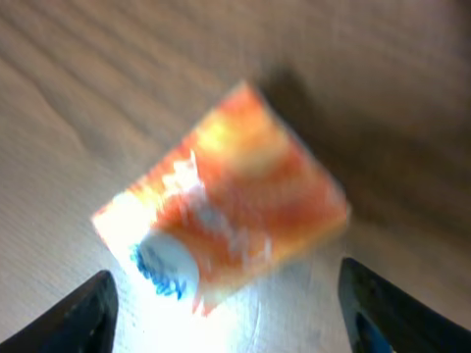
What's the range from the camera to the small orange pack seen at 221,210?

9.6 centimeters

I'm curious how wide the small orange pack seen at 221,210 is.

4.8 centimeters

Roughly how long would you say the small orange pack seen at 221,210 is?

7.0 centimeters

